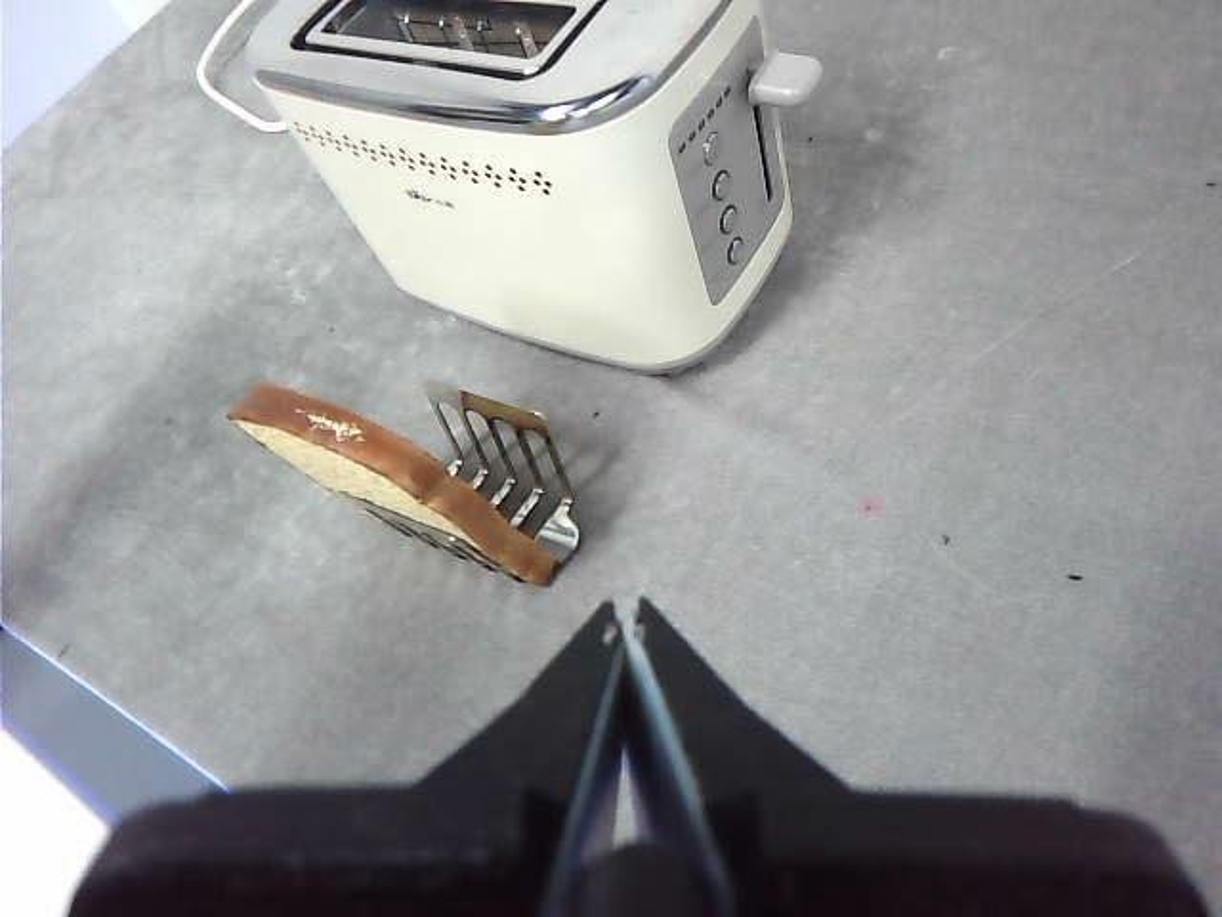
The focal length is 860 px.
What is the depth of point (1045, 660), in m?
0.348
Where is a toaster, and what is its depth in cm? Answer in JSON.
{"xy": [558, 170], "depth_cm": 35.4}
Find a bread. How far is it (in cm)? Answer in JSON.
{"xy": [354, 457], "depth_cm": 31.5}
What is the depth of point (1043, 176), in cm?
48.4
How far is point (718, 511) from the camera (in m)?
0.424
